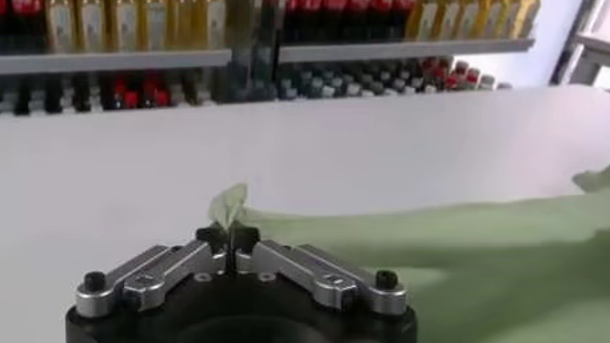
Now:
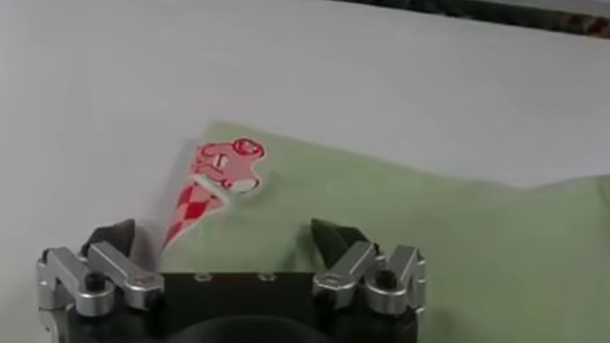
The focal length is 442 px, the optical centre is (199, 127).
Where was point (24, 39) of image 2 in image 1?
out of view
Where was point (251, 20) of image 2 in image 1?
[136, 148]
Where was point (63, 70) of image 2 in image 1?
out of view
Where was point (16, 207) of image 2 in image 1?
out of view
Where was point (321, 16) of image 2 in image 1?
[198, 127]
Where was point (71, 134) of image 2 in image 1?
out of view
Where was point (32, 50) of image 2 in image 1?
out of view
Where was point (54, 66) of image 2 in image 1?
out of view
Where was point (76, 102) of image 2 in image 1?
out of view
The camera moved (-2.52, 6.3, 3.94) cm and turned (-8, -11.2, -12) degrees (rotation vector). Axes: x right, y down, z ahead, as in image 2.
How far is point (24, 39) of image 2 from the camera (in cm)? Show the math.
Same point in image 1: out of view, so can't triangulate
Depth by eye: about 38.3 cm
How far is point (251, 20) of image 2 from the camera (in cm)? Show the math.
Same point in image 1: (136, 148)
Lens distortion: small
Without the rotation = (136, 148) rotated by (8, 11.2, 12) degrees = (226, 82)
Disparity in y = 82 - 20 = 62 px
Pixels from centre = 82 - 127 = -45 px
Depth = (focal length * move down - pixels from centre * move ahead) / disparity = (442 * 6.3 - (-45) * 3.94) / 62 = (2784.6 - (-177.3)) / 62 = 2961.9 / 62 = 47.8 cm
